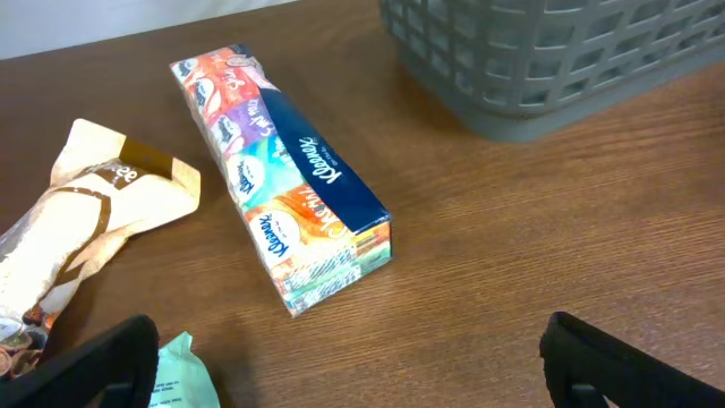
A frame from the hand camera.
Query: The green packet at [185, 390] and the beige snack packet at [121, 190]: which one is closer to the gripper's fingertips?
Result: the green packet
Query: Considering only the image, should the colourful tissue pack be slid left or right to align with the gripper?
Result: right
Query: The colourful tissue pack won't move. To reach it, does the green packet at [185, 390] go up or down in the image?
Result: up
